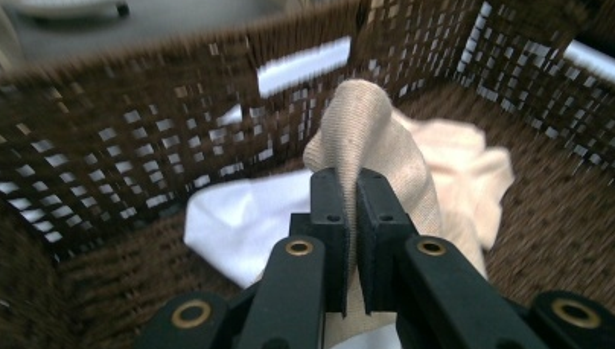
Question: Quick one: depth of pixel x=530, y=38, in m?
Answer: 0.264 metres

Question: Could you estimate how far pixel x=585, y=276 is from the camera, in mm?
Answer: 210 millimetres

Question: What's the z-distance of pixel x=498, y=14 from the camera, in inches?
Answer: 10.9 inches

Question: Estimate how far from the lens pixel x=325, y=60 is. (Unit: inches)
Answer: 8.8 inches

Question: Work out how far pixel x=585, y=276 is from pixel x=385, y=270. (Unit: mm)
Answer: 211 millimetres

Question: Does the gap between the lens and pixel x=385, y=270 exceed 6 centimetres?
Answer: yes

